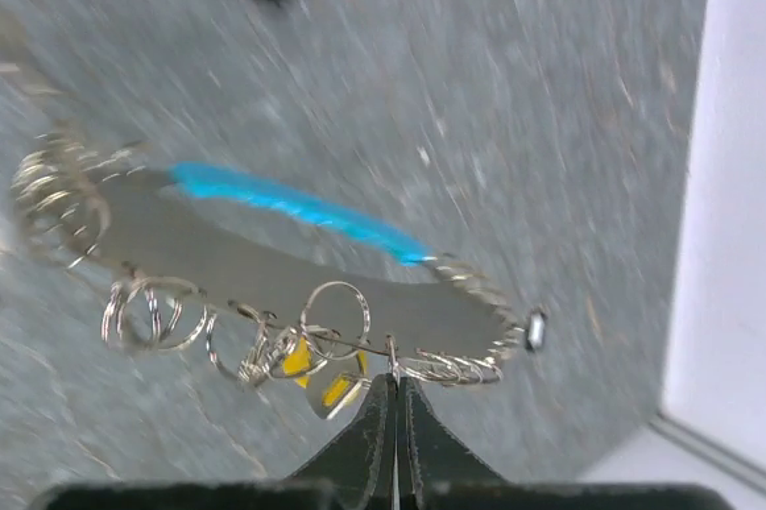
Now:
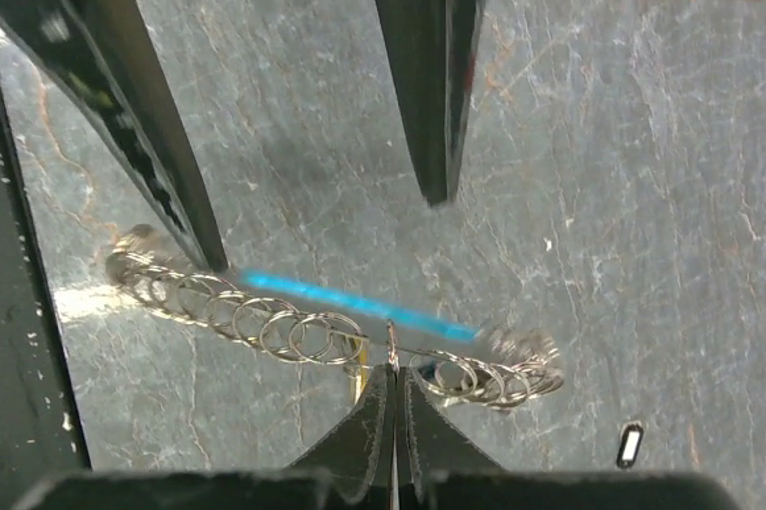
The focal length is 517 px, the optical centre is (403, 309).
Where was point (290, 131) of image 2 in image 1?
[79, 87]
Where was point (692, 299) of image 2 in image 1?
[577, 177]
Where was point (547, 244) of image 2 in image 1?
[422, 155]
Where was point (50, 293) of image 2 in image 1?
out of view
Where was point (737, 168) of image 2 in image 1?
[607, 28]
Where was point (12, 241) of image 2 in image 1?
out of view
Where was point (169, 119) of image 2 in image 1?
moved
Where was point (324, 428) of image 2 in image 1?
[229, 402]
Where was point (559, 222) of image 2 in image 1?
[431, 127]
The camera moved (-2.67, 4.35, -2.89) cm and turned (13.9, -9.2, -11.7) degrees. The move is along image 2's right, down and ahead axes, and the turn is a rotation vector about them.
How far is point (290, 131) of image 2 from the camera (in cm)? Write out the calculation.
Match in image 1: (79, 87)
Lens distortion: small
Without the rotation = (79, 87) rotated by (-13.9, 9.2, 11.7) degrees = (235, 190)
Parallax in y = 190 − 131 = 59 px
Pixels from centre = 190 − 309 = -119 px
Depth = (focal length × move down − pixels from centre × move ahead) / parallax = (517 × 4.35 − (-119) × (-2.89)) / 59 = (2248.95 − 343.91) / 59 = 1905.04 / 59 = 32.3 cm
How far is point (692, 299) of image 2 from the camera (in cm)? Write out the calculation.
Match in image 1: (577, 177)
Lens distortion: small
Without the rotation = (577, 177) rotated by (-13.9, 9.2, 11.7) degrees = (682, 348)
Parallax in y = 348 − 299 = 49 px
Pixels from centre = 348 − 309 = 39 px
Depth = (focal length × move down − pixels from centre × move ahead) / parallax = (517 × 4.35 − 39 × (-2.89)) / 49 = (2248.95 − (-112.71)) / 49 = 2361.66 / 49 = 48.2 cm
